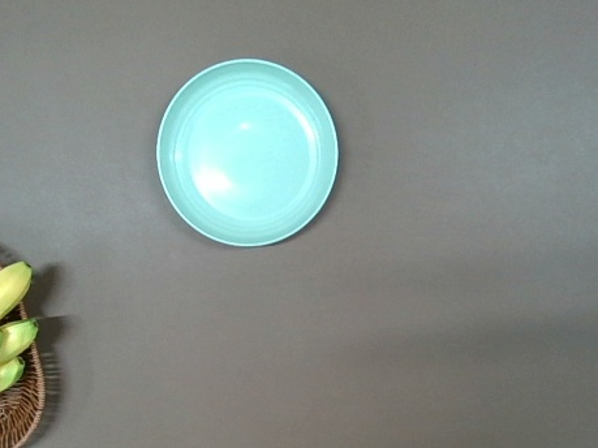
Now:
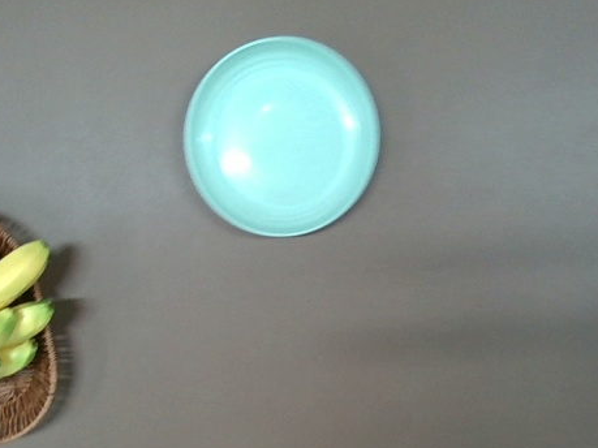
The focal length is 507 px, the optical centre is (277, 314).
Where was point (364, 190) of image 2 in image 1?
[330, 198]
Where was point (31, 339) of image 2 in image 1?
[18, 356]
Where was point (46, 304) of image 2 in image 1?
[31, 321]
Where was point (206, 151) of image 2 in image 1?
[177, 169]
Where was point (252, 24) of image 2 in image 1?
[214, 48]
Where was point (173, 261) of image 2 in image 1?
[152, 275]
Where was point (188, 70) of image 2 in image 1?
[157, 95]
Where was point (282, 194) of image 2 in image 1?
[251, 206]
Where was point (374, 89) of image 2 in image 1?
[333, 102]
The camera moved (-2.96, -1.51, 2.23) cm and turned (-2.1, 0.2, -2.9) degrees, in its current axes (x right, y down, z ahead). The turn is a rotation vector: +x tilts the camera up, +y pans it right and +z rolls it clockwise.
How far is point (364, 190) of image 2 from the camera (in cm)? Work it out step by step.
Match in image 1: (330, 198)
Lens distortion: small
Corrected for the turn = (330, 198) rotated by (2.1, -0.2, 2.9) degrees = (335, 181)
Shift in x = 335 - 364 = -29 px
Pixels from centre = 335 - 277 = 58 px
Depth = (focal length × move right - pixels from centre × move ahead) / shift = (507 × (-2.96) - 58 × 2.23) / (-29) = (-1500.72 - 129.34) / (-29) = -1630.06 / (-29) = 56.2 cm
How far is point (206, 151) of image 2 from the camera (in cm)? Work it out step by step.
Match in image 1: (177, 169)
Lens distortion: small
Corrected for the turn = (177, 169) rotated by (2.1, -0.2, 2.9) degrees = (182, 144)
Shift in x = 182 - 206 = -24 px
Pixels from centre = 182 - 277 = -95 px
Depth = (focal length × move right - pixels from centre × move ahead) / shift = (507 × (-2.96) - (-95) × 2.23) / (-24) = (-1500.72 - (-211.85)) / (-24) = -1288.87 / (-24) = 53.7 cm
